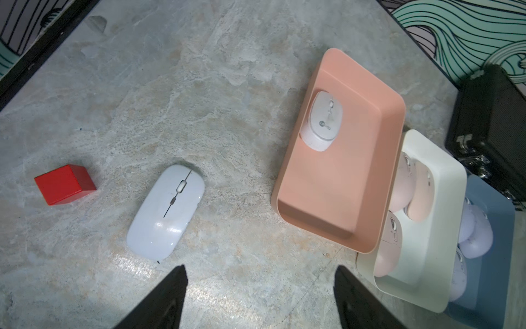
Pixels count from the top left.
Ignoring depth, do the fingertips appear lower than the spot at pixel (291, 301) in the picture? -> no
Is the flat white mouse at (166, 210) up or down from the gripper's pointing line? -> down
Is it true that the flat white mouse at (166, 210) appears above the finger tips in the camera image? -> yes
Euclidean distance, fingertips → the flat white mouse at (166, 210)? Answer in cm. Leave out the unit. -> 16.6
